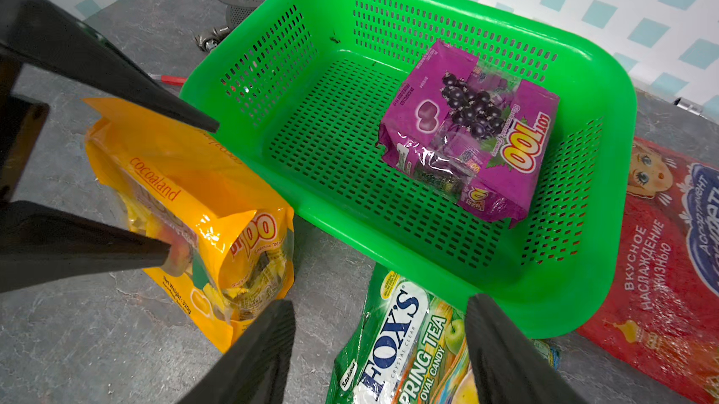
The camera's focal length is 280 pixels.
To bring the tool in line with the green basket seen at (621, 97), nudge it right.
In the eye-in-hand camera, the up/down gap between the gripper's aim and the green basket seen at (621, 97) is 22 mm up.
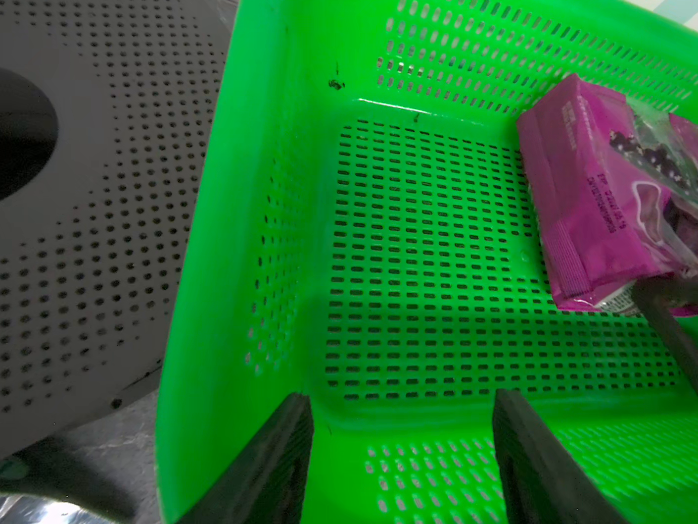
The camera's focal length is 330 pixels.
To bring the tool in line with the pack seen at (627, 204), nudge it right.
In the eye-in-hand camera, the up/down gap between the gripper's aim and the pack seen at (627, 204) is 10 mm up.
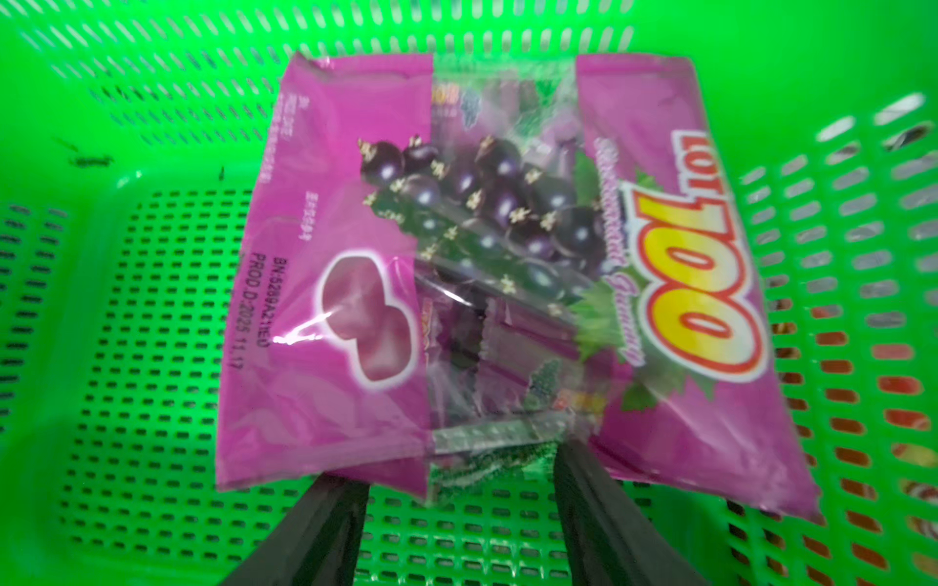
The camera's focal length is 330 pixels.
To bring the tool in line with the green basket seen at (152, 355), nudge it left.
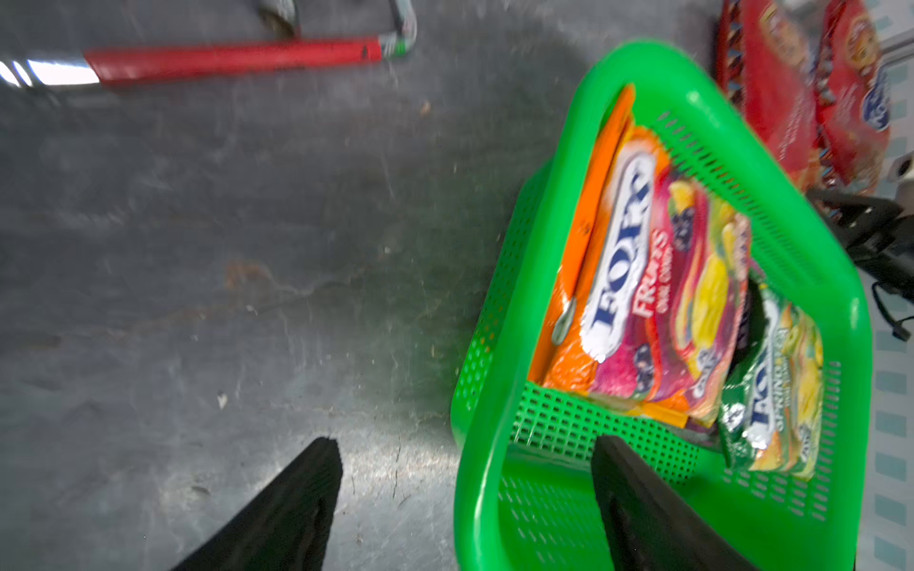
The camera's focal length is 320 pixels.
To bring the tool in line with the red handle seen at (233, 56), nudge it left.
